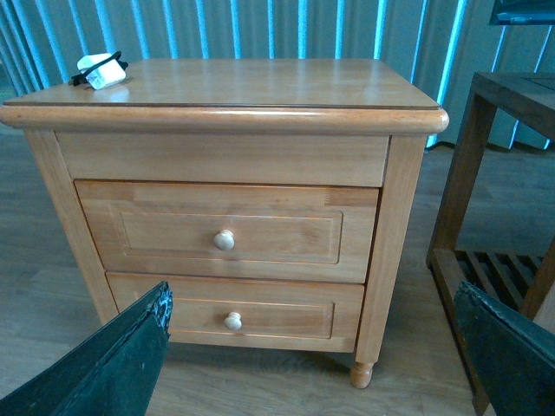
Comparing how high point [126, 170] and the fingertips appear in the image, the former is higher.
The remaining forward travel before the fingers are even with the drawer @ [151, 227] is 29.8 cm.
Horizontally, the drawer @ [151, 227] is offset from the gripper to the left.
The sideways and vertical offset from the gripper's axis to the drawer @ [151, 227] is 17.3 cm left and 17.0 cm down.
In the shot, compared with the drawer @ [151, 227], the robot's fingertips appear lower.
